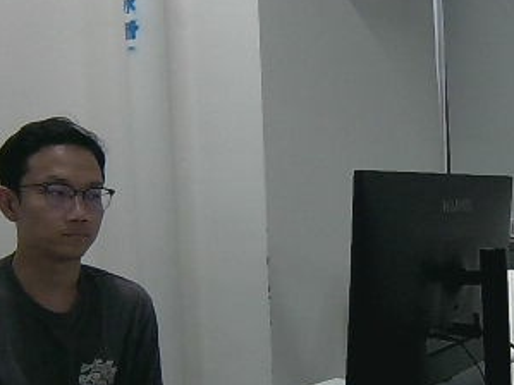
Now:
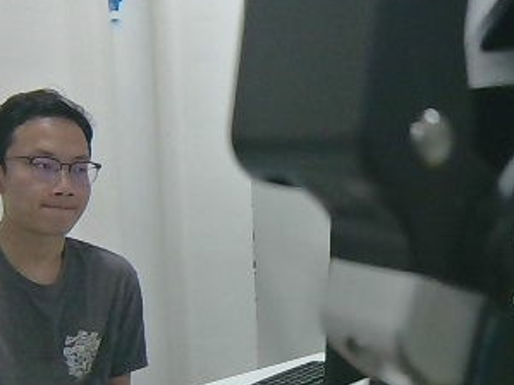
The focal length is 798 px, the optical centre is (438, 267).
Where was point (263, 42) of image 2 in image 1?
moved
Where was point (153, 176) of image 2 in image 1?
[168, 201]
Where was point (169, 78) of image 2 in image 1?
[184, 105]
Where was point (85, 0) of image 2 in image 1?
[101, 29]
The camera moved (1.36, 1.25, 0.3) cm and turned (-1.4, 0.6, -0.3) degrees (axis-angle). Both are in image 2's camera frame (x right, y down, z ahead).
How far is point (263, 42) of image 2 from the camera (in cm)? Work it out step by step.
In image 1: it moved, so can't triangulate
Depth by eye ≈ 9.3 cm
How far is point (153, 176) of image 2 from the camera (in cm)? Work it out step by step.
In image 1: (168, 201)
Lens distortion: small
Corrected for the turn = (168, 201) rotated by (1.4, -0.6, 0.3) degrees = (158, 180)
Disparity in x = 158 − 153 = 5 px, too small to triangulate
Depth by eye ≈ 239.4 cm
